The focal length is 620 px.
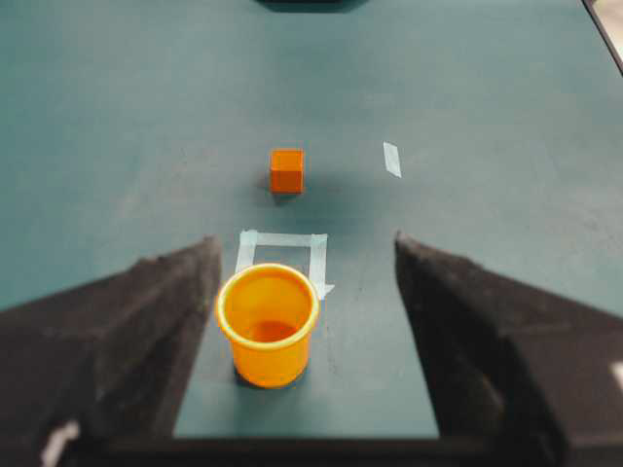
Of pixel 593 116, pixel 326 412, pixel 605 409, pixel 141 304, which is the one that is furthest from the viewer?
pixel 593 116

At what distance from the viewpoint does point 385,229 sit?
483 millimetres

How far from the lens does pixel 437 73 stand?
638 mm

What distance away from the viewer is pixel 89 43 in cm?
67.5

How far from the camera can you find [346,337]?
41.1 cm

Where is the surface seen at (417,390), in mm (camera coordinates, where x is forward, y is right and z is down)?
(384, 72, 100)

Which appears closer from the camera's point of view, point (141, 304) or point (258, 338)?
point (141, 304)

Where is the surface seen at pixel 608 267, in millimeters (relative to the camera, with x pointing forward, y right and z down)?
(458, 229, 28)

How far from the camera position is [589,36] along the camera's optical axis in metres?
0.70

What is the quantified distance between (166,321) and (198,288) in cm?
1.7

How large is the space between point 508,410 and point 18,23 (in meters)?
0.76

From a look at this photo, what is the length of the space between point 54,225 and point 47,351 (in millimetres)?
418

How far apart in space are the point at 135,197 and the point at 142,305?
397 millimetres

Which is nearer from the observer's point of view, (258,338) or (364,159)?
(258,338)

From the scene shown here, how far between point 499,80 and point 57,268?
0.46 metres

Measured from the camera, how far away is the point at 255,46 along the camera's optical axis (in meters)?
0.67

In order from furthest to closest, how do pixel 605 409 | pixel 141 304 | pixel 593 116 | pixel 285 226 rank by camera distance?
pixel 593 116, pixel 285 226, pixel 141 304, pixel 605 409

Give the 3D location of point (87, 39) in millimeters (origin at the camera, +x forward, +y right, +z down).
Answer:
(682, -236, -210)

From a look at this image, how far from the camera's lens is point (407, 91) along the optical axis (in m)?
0.61

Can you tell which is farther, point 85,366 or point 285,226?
point 285,226

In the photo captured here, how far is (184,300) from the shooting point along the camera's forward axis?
0.473 feet

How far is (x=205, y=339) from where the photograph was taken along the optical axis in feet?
1.35

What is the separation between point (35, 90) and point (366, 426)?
46.2 centimetres
